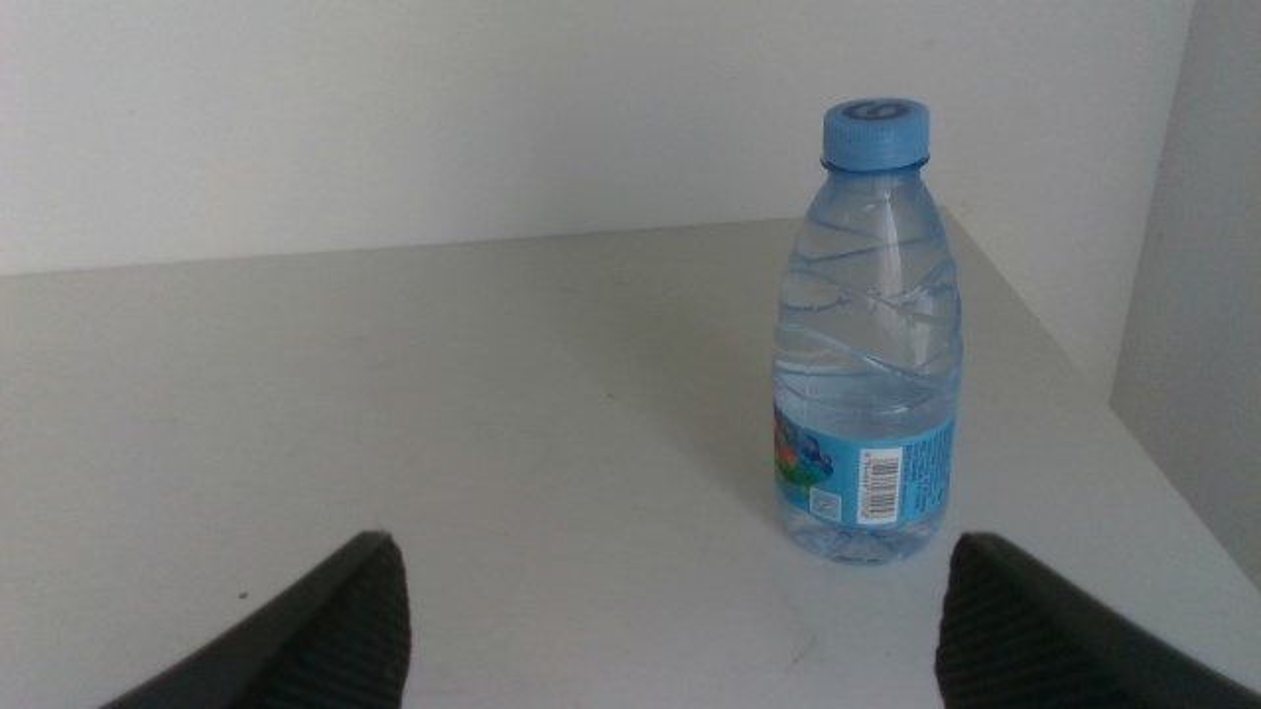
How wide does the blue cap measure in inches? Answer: 1.2 in
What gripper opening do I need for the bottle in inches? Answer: 2.4 in
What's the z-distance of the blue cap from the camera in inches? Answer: 10.5 in
